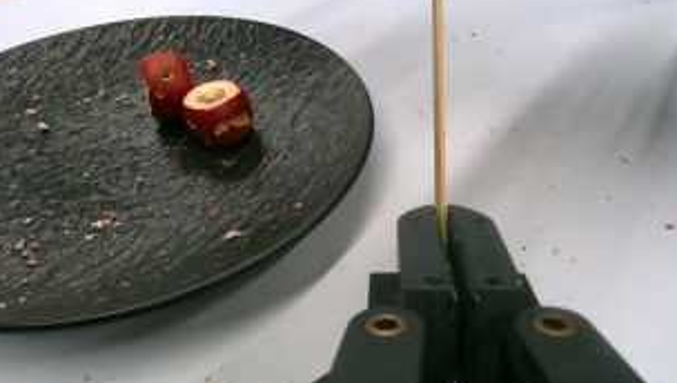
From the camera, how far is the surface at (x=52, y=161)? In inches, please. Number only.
8.9
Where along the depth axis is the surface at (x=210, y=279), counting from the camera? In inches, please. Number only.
6.2
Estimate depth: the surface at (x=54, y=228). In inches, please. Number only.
7.6
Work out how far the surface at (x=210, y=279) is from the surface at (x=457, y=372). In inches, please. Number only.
3.9
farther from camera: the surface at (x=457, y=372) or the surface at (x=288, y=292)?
surface at (x=288, y=292)
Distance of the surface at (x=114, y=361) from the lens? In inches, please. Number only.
6.4
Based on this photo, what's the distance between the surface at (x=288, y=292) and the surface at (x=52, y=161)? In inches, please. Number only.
4.9
